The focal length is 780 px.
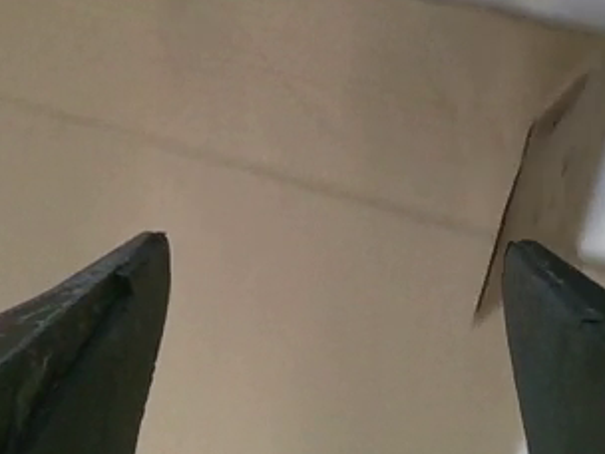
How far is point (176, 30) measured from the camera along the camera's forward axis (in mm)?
229

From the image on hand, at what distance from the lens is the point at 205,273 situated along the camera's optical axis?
0.830 feet

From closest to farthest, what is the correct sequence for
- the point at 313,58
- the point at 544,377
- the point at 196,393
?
the point at 544,377, the point at 313,58, the point at 196,393

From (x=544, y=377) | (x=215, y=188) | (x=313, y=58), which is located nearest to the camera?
(x=544, y=377)

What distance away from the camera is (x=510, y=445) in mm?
233

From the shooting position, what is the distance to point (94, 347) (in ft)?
0.358

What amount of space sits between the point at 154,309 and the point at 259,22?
10.7 centimetres

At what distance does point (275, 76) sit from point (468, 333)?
92mm

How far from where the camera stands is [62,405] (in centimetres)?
9.8

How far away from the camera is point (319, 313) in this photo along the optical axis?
0.795 ft

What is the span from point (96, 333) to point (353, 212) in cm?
12.6

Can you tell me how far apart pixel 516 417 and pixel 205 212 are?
11.1cm

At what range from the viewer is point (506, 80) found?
0.199 metres

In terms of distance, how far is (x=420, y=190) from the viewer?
21.7cm

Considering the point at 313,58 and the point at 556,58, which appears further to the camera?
the point at 313,58

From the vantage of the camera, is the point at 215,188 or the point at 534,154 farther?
the point at 215,188

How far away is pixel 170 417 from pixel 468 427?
10.3cm

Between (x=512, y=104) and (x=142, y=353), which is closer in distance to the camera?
(x=142, y=353)

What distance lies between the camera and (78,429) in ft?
0.342

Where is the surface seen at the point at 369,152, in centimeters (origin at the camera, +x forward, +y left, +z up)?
(21.9, -1.9, 2.1)

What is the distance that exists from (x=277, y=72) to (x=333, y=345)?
0.279 ft

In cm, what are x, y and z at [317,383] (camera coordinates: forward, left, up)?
(25.1, -0.5, -4.9)

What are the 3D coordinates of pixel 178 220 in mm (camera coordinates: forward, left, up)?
(250, 39, 3)
